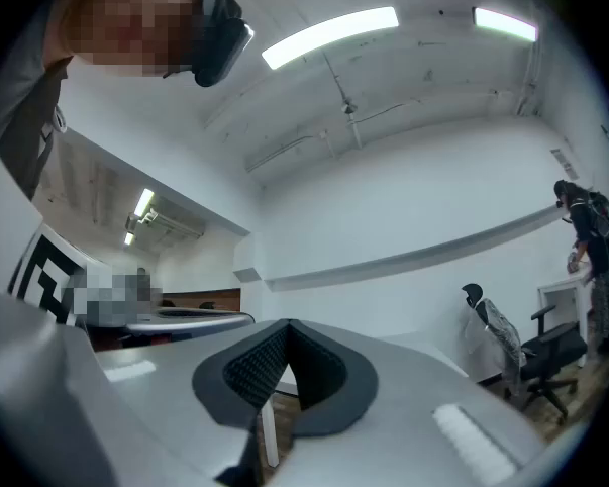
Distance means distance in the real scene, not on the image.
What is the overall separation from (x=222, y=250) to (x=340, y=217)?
7.000 feet

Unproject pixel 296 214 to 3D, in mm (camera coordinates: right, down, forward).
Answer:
(-102, -370, 1932)

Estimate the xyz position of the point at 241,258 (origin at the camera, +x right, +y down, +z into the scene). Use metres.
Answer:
(-0.820, 0.192, 1.901)

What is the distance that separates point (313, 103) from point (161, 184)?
185.7 centimetres

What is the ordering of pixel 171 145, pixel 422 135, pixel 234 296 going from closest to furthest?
pixel 171 145 < pixel 422 135 < pixel 234 296

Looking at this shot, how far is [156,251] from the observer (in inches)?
177.36

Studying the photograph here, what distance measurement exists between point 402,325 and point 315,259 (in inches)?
41.66

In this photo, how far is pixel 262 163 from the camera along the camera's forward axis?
1993 millimetres

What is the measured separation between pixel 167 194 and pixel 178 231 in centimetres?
242.8

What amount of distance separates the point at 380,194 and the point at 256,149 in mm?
1765

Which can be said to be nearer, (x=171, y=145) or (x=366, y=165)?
(x=171, y=145)

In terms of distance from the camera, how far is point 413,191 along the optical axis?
1338 mm

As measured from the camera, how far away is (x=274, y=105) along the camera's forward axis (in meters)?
1.415

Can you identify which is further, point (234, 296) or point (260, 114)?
point (234, 296)

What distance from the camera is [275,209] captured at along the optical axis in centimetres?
214.3

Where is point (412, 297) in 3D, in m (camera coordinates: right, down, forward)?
(0.979, 0.482, 1.183)

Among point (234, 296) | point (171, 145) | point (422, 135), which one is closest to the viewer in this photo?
point (171, 145)

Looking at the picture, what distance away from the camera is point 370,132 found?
1.648 m

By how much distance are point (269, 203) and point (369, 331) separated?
6.855ft

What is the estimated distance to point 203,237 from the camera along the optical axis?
308.7 cm

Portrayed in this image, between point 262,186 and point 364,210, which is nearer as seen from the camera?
point 364,210

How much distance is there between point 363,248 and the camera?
1.418m

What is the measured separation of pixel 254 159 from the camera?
207.0 cm
